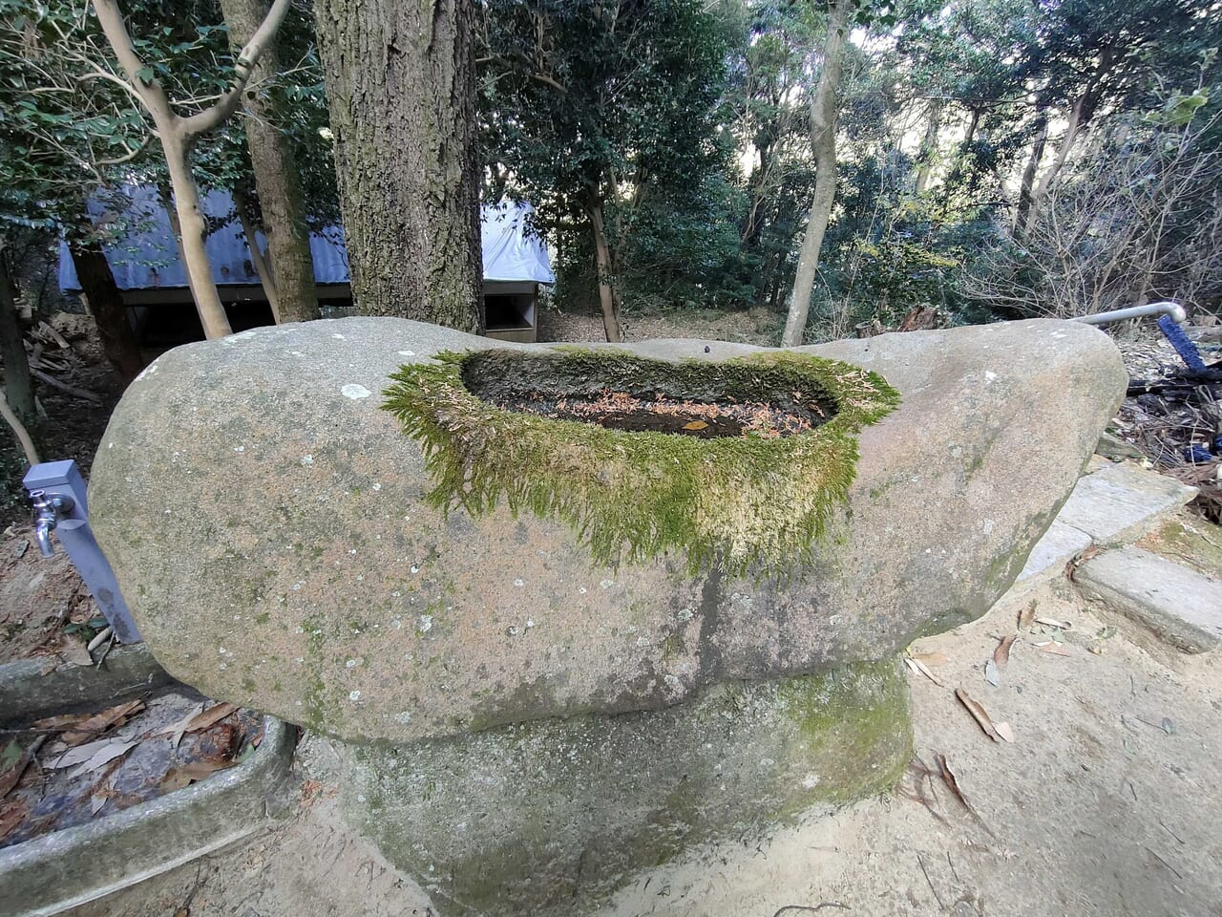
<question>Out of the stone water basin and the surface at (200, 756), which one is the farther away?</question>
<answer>The surface at (200, 756).</answer>
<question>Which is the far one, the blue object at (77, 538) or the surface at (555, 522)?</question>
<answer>The blue object at (77, 538).</answer>
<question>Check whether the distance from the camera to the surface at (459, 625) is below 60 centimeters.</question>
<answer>No.</answer>
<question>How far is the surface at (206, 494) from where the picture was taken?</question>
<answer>Approx. 103.3 centimeters.</answer>
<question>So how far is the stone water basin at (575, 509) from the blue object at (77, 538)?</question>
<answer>Approx. 127.3 centimeters.</answer>
